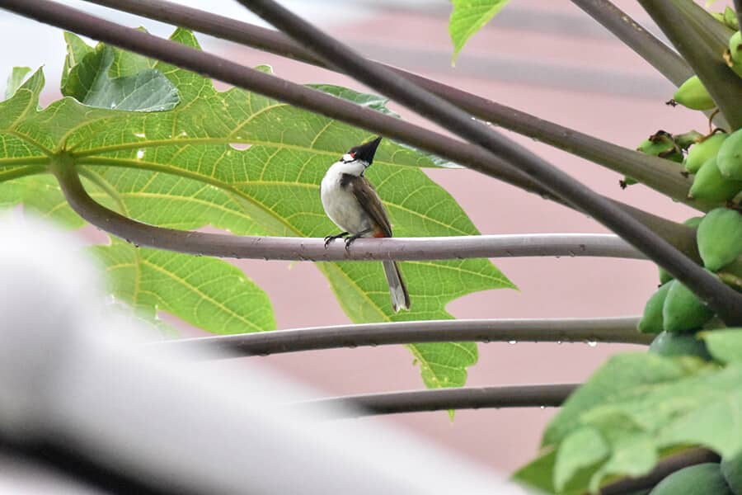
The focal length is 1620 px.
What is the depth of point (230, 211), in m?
1.473
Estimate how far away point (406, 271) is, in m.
1.431
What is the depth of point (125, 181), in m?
1.440
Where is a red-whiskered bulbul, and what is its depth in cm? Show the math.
Position in the image: (361, 211)
Edges: (341, 158), (397, 310)
Size in pixels = √((397 − 341)² + (310 − 158)²) = 162 px
Actual size ≈ 16.5 cm
Depth = focal length × actual size ÷ size in pixels = 1620 × 16.5 ÷ 162 = 165.0 cm
